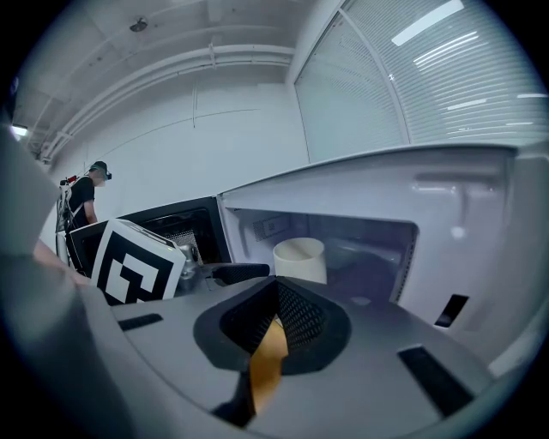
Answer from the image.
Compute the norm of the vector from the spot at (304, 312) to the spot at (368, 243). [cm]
34.3 centimetres.

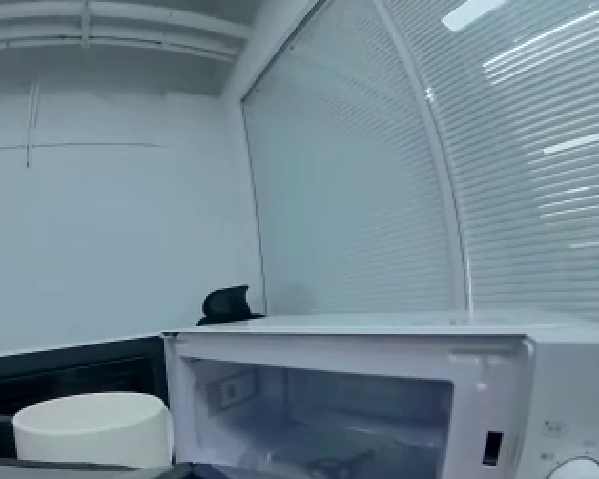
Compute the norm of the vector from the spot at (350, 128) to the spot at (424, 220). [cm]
51.9 centimetres.

